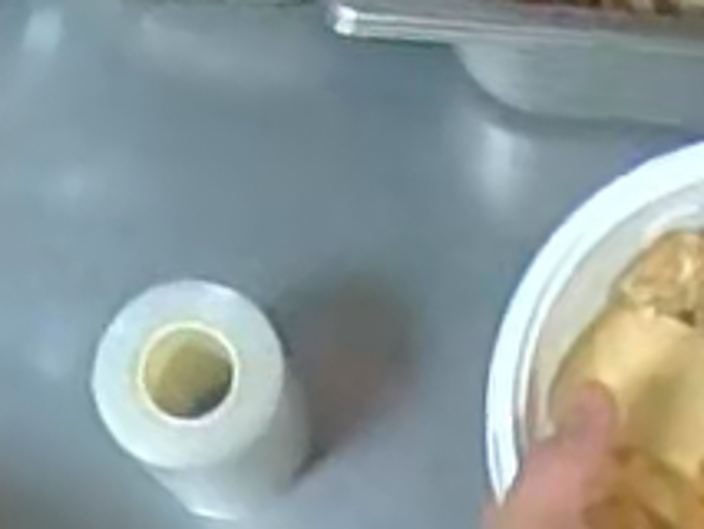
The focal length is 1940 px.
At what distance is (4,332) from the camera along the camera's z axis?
0.69 meters

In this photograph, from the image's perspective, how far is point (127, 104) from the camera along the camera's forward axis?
2.340ft

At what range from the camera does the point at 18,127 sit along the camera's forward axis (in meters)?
0.70

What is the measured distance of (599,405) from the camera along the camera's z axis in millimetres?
514

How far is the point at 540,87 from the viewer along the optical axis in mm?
680

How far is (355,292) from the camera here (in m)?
0.66

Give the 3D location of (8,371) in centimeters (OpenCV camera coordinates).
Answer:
(-11.8, 3.7, 68.2)

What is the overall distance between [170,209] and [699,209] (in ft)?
0.73

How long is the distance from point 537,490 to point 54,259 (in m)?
0.26

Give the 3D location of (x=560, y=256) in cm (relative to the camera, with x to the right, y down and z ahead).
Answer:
(6.0, -0.2, 55.2)

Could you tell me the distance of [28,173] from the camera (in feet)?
2.30

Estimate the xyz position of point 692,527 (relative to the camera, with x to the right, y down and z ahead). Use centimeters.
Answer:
(9.7, 7.5, 54.6)

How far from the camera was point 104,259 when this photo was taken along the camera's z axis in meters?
0.71

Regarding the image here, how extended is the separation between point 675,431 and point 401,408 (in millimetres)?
134

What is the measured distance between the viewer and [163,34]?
28.41 inches
